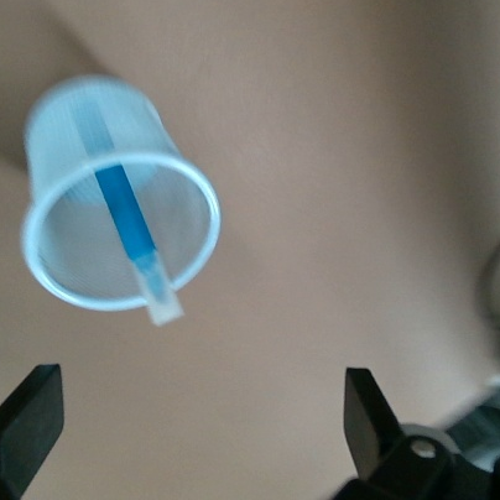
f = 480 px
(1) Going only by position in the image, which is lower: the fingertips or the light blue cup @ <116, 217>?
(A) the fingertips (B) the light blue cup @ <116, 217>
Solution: A
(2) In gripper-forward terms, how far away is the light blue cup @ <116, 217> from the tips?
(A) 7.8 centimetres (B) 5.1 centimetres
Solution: A
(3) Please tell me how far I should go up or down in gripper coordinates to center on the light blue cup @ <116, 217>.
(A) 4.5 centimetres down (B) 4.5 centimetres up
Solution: B
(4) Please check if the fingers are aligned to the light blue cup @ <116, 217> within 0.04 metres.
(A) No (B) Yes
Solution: A
